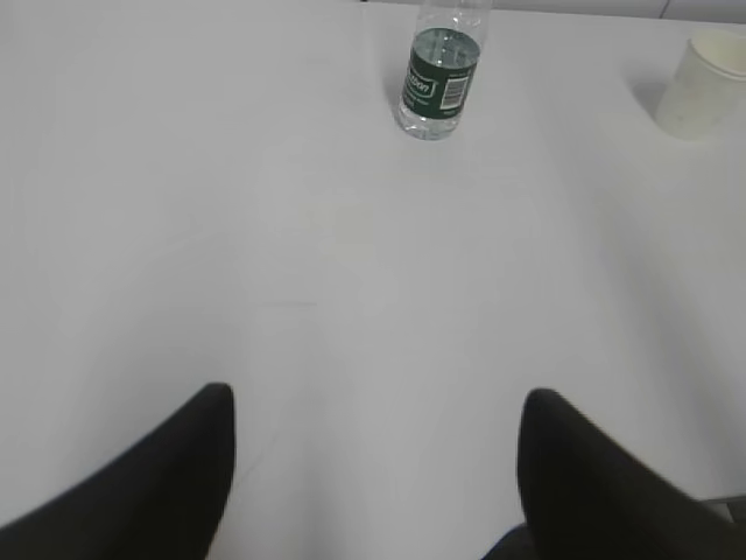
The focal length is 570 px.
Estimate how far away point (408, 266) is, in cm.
43.5
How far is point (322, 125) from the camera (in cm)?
52.6
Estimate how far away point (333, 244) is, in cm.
44.1
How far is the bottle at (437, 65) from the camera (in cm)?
48.4
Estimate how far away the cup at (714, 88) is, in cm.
51.0
